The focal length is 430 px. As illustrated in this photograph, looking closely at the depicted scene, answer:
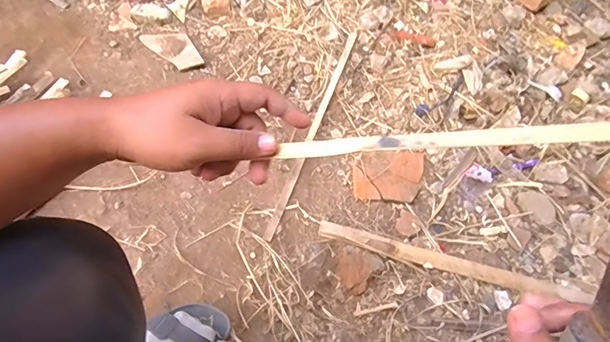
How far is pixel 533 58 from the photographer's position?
1070mm

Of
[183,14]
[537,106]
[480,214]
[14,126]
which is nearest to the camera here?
[14,126]

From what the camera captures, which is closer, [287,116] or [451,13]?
[287,116]

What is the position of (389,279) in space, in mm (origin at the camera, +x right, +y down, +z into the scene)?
(159, 205, 815)

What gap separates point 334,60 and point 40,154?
843mm

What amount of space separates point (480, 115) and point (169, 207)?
2.231ft

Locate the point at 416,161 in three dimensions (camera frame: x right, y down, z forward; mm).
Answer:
(245, -21, 948)

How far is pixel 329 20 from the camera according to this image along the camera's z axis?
3.653ft

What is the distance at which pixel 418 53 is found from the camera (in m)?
1.071

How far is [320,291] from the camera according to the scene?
0.801 meters

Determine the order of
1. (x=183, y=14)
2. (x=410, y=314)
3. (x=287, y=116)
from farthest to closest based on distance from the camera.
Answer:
(x=183, y=14)
(x=410, y=314)
(x=287, y=116)

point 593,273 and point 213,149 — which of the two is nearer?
point 213,149

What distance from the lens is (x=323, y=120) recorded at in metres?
0.992

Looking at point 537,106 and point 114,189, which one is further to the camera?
point 537,106

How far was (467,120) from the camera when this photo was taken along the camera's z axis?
3.142ft

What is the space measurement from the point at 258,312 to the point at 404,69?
0.659 metres

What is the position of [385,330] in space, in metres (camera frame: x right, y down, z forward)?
(0.144, 0.285, 0.774)

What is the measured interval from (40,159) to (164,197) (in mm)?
570

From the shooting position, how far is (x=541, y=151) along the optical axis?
0.939m

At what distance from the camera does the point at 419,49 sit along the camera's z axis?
3.535 feet

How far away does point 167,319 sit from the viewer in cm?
70.5

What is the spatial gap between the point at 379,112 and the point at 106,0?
0.762 m

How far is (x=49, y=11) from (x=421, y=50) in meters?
0.945
